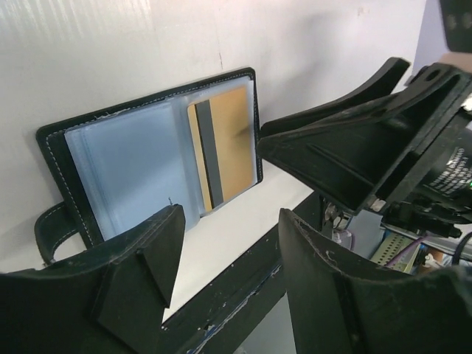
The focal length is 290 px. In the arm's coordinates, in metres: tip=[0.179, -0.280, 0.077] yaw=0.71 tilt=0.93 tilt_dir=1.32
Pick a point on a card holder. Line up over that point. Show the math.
Card holder: at (130, 151)
Going straight down, the gripper lands at: (157, 177)
Offset right in the picture ≈ -0.016 m
Offset up in the picture ≈ 0.021 m
Picture right, in the arm's axes = (cos(yaw), sin(yaw)) = (cos(0.71), sin(0.71)) = (0.758, 0.652)
Picture up, in the arm's axes = (-sin(yaw), cos(yaw)) = (-0.652, 0.758)
Move = offset right × picture right + offset up × picture up = -0.016 × (0.758, 0.652) + 0.021 × (-0.652, 0.758) = (-0.026, 0.005) m
Goal = tip + move = (0.179, -0.280) + (-0.026, 0.005) = (0.153, -0.275) m
Distance to move = √((-0.026)² + 0.005²) = 0.026 m
Already lined up (within 0.02 m)? 0.026 ≥ 0.02, so no
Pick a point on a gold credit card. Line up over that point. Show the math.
Gold credit card: at (220, 125)
Going straight down, the gripper lands at: (157, 177)
Offset right in the picture ≈ 0.054 m
Offset up in the picture ≈ 0.026 m
Picture right, in the arm's axes = (cos(yaw), sin(yaw)) = (cos(0.71), sin(0.71)) = (0.758, 0.652)
Picture up, in the arm's axes = (-sin(yaw), cos(yaw)) = (-0.652, 0.758)
Move = offset right × picture right + offset up × picture up = 0.054 × (0.758, 0.652) + 0.026 × (-0.652, 0.758) = (0.024, 0.055) m
Goal = tip + move = (0.179, -0.280) + (0.024, 0.055) = (0.203, -0.225) m
Distance to move = √(0.024² + 0.055²) = 0.060 m
Already lined up (within 0.02 m)? 0.060 ≥ 0.02, so no
